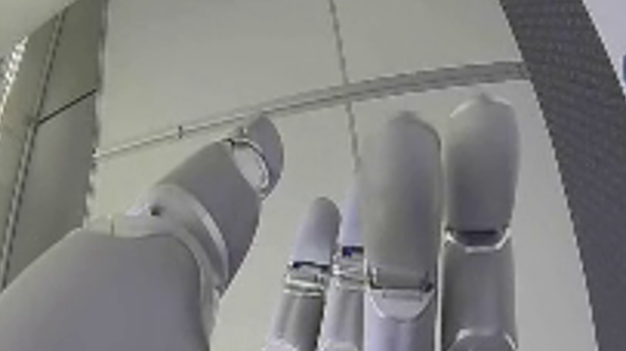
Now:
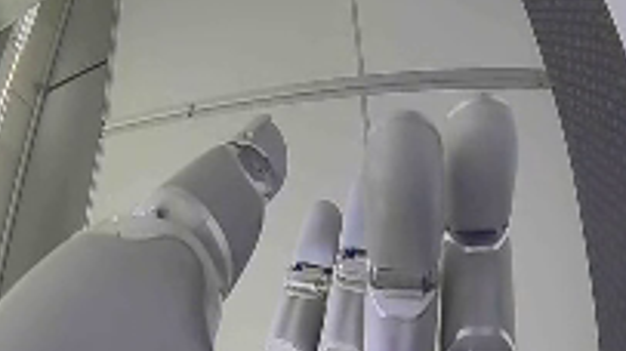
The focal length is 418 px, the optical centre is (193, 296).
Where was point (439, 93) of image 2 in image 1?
[427, 95]
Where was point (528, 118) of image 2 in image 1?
[511, 110]
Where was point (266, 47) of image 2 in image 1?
[251, 64]
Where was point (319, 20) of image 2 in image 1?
[301, 33]
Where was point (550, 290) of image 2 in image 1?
[543, 276]
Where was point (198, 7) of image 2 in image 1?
[183, 30]
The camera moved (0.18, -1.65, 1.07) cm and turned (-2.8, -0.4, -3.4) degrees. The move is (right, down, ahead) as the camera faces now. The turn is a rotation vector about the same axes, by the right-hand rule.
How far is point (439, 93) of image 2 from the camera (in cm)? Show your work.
Same point in image 1: (427, 95)
Lens distortion: too large to triangulate
Depth ≈ 93.4 cm
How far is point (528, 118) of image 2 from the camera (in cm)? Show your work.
Same point in image 1: (511, 110)
Lens distortion: too large to triangulate
Depth ≈ 82.5 cm
